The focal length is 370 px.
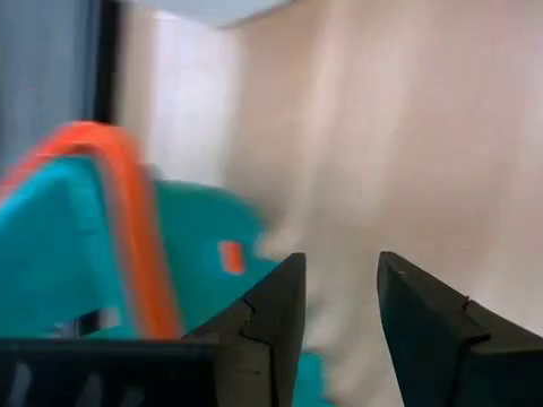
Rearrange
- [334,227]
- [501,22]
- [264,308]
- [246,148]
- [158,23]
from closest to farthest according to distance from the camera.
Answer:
[264,308] < [501,22] < [334,227] < [246,148] < [158,23]

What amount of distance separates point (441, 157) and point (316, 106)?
2.51 inches

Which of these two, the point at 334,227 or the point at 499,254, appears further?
the point at 334,227

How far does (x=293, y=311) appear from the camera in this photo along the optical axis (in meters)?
0.074

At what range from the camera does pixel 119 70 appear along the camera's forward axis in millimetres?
254

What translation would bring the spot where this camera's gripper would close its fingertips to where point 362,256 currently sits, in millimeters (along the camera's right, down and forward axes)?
(21, 4, 60)

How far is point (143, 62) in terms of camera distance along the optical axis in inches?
9.48

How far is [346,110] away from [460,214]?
0.068 meters

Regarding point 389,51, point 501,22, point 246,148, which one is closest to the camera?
point 501,22

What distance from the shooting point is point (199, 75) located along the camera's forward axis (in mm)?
215

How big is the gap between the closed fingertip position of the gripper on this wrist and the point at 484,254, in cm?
7.0

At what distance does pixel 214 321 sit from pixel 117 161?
0.086 meters

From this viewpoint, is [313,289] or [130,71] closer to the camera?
[313,289]

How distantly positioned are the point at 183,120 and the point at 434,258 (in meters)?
0.160

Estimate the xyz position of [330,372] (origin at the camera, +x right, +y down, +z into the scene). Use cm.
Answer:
(3.0, 8.6, 18.2)

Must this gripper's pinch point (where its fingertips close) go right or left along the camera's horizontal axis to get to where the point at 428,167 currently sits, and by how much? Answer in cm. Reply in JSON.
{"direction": "right", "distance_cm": 4.4}

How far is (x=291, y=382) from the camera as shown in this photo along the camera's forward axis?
7.8 centimetres

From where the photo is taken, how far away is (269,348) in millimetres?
56

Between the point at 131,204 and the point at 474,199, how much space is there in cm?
12.8

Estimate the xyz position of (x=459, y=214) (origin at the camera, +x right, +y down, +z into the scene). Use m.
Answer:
(0.077, 0.004, 0.142)

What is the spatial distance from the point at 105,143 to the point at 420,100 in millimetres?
122

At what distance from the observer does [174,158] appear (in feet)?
0.761

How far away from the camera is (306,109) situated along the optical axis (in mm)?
178

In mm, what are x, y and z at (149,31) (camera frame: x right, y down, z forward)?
(-74, -106, 235)

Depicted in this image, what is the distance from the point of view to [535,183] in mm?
126

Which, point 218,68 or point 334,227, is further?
point 218,68

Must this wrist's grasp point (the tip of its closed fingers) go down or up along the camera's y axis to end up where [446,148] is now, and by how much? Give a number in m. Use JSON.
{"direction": "up", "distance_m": 0.043}
